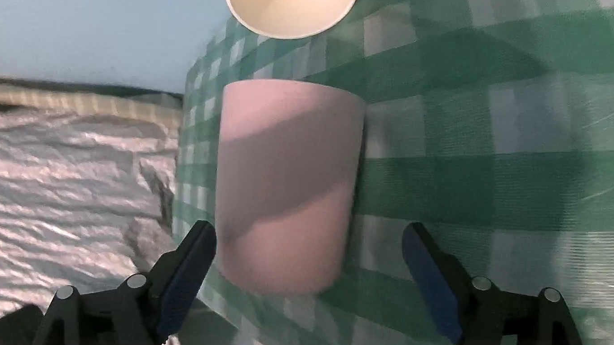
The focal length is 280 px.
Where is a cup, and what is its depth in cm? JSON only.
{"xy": [287, 186], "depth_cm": 11.6}
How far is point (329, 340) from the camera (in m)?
0.15
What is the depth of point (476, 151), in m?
0.10
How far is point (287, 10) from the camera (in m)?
0.18
